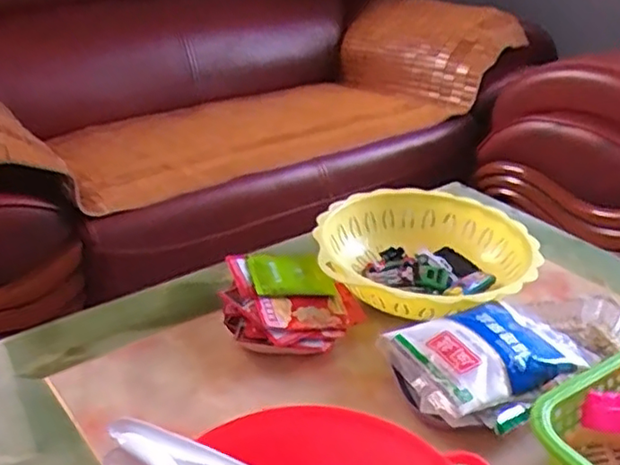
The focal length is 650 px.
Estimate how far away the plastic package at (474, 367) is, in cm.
60.2
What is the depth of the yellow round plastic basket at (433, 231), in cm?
76.2
